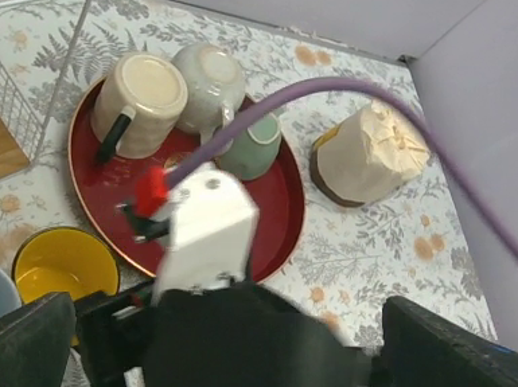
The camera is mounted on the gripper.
Sliding the camera sideways to get the mug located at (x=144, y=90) out of the shot quickest, which way should it move, right or left?
[A] right
[B] left
=> A
A graduated filter darkens the photo progressively toward its top edge. Which of the yellow cup or the mug gets darkened more?
[A] the mug
[B] the yellow cup
=> A
Ranked by vertical place in the image, with rank 1 nearest the top edge, which of the mug or the yellow cup has the higher-numbered rank?
[A] the yellow cup
[B] the mug
=> A
Which way would a fan aimed from the mug at the yellow cup push the air, left or right as seen by the camera?
[A] right
[B] left
=> B
